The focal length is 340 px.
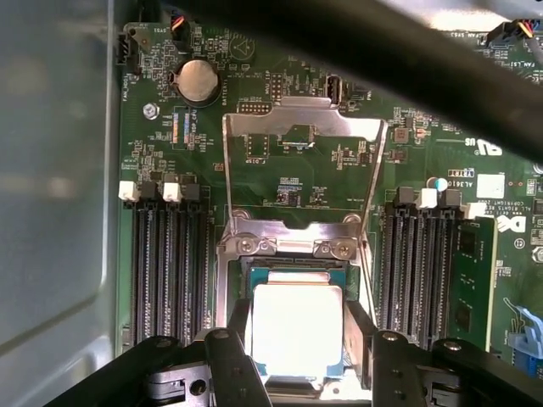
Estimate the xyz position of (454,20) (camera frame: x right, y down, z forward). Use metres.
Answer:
(0.088, -0.091, 0.161)

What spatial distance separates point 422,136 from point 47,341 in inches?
7.20

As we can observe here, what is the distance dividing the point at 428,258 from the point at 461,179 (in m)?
0.04

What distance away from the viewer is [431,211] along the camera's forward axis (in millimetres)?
156

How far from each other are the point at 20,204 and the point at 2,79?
3.9cm

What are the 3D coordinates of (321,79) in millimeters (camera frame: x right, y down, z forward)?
(24, -62, 162)

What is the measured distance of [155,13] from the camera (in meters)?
0.18

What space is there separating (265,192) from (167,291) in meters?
0.07

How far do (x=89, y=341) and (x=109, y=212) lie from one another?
0.198ft

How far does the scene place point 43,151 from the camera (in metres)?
0.12

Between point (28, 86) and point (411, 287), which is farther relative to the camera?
point (411, 287)

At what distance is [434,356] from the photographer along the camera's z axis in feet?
0.34

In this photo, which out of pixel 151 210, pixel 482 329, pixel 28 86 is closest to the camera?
pixel 28 86

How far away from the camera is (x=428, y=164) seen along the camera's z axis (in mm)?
162

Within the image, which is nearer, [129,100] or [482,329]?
[482,329]

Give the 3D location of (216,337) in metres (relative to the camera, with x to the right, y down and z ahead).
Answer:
(-0.018, 0.042, 0.109)

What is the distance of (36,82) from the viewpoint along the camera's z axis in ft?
0.37

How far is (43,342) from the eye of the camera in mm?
124

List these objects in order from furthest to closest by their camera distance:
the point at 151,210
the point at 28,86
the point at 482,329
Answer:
the point at 151,210
the point at 482,329
the point at 28,86

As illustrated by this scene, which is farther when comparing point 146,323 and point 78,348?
point 146,323

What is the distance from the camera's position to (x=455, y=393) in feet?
0.32

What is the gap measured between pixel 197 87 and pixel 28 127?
0.07 meters

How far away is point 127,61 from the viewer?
16.2 cm
